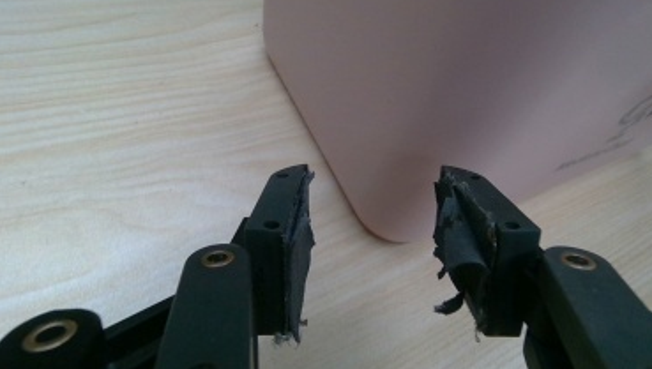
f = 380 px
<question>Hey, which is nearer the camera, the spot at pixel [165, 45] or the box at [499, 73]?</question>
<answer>The box at [499, 73] is closer to the camera.</answer>
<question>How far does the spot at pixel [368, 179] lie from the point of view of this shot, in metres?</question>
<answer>The camera is 0.15 metres from the spot at pixel [368, 179].</answer>
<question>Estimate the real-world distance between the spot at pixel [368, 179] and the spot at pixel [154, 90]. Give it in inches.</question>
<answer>About 4 inches.</answer>
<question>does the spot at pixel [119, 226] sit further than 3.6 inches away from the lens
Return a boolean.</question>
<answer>True</answer>
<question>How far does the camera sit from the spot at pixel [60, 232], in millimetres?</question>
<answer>Roughly 140 millimetres from the viewpoint.</answer>
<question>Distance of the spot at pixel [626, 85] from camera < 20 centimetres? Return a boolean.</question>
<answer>True</answer>
